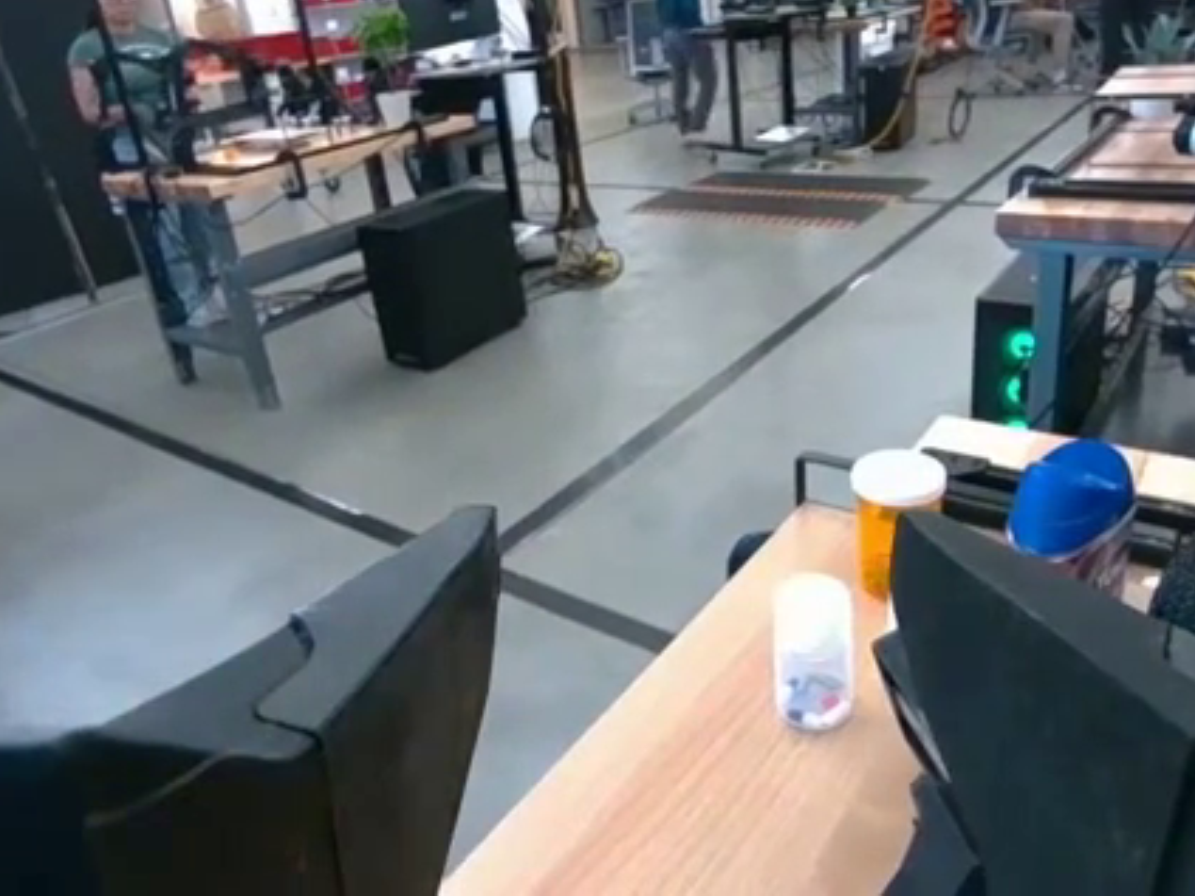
### How wide does the white bottle near (815,614) measure in m?
Maybe 0.032 m.

### Need the white bottle near (815,614)'s length. Use m.
I'd guess 0.068 m.

### What's the depth to the white bottle near (815,614) in m?
0.381 m, roughly.

